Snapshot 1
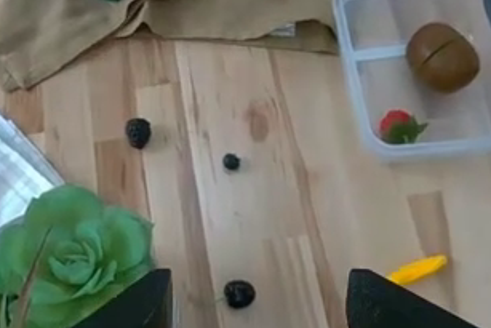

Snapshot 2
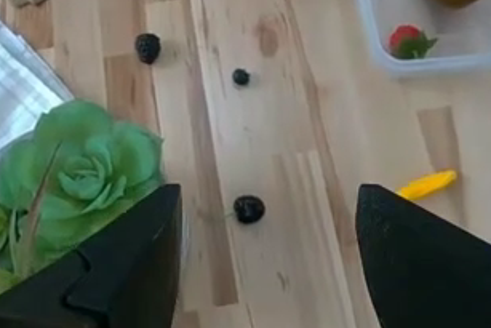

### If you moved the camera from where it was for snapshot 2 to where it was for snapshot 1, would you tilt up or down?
up

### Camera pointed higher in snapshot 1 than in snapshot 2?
yes

